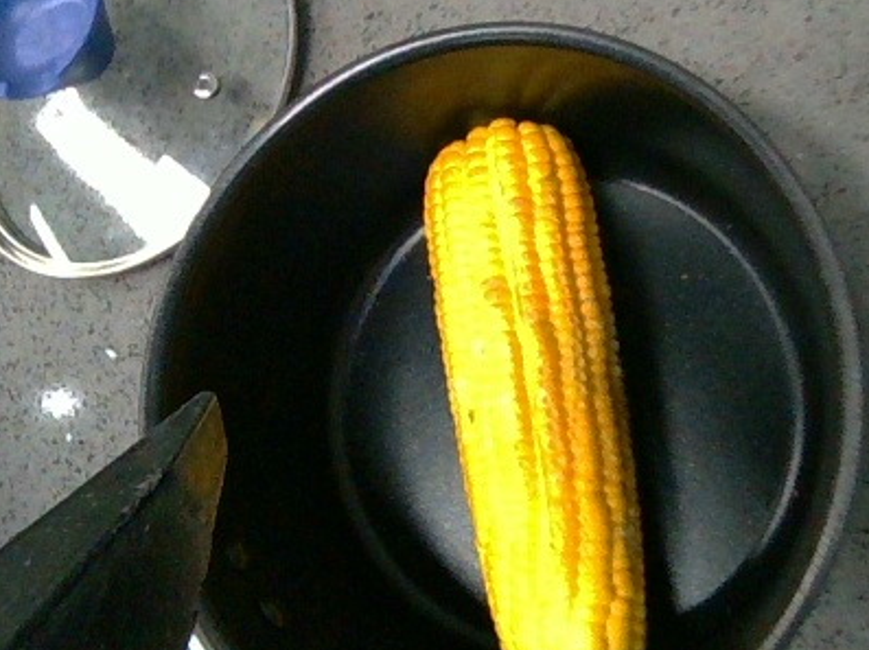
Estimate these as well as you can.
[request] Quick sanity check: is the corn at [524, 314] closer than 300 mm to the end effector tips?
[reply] yes
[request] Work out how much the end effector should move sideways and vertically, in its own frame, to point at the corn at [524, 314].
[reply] right: 1 mm, then down: 66 mm
